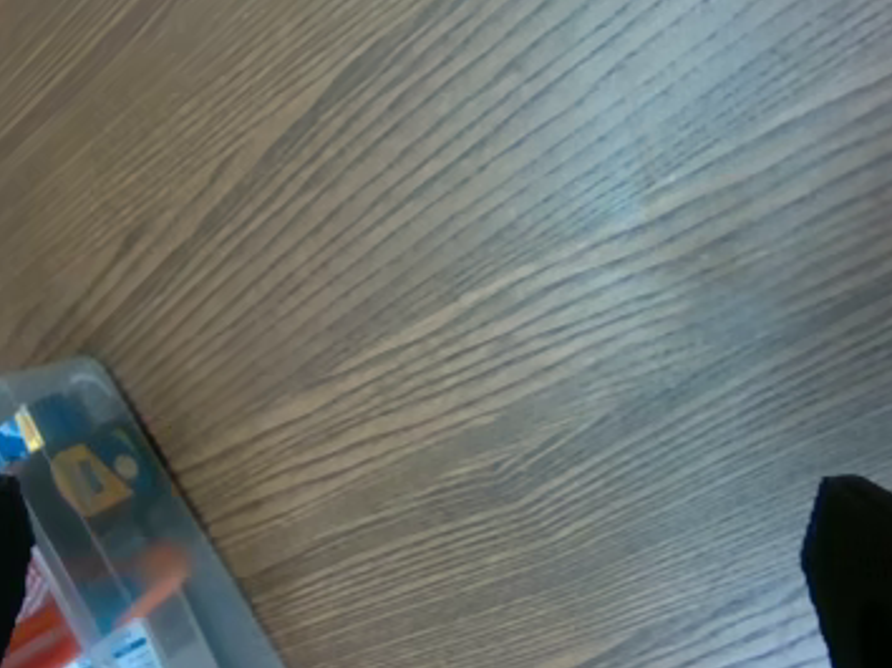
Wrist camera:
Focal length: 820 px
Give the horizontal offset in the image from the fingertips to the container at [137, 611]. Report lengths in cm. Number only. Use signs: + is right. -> -13
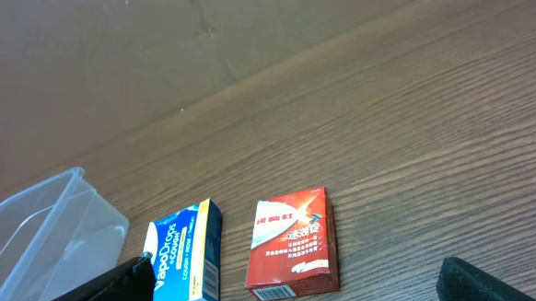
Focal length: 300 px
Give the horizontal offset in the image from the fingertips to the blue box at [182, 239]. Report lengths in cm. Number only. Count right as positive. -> -11
